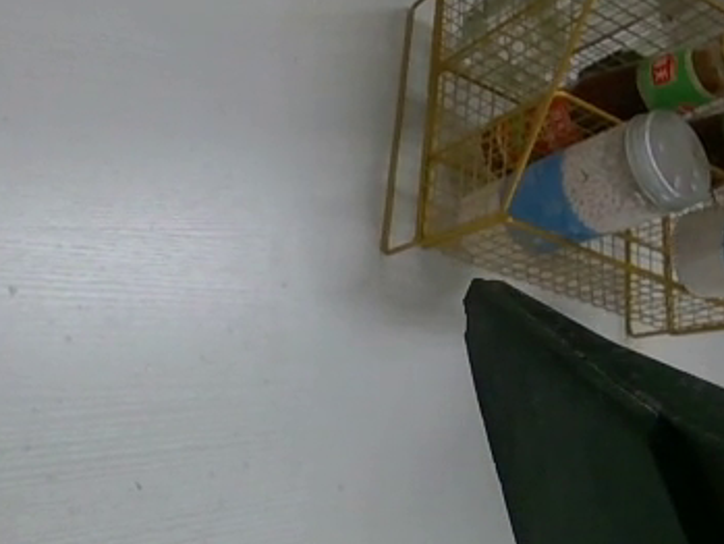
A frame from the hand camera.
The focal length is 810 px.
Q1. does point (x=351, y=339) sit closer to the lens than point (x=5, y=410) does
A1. No.

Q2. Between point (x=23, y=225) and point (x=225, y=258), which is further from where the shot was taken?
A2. point (x=225, y=258)

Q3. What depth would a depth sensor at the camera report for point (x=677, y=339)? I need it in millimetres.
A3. 743

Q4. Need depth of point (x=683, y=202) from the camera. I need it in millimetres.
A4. 467

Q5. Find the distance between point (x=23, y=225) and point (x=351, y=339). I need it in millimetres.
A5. 225

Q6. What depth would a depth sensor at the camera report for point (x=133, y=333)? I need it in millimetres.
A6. 463

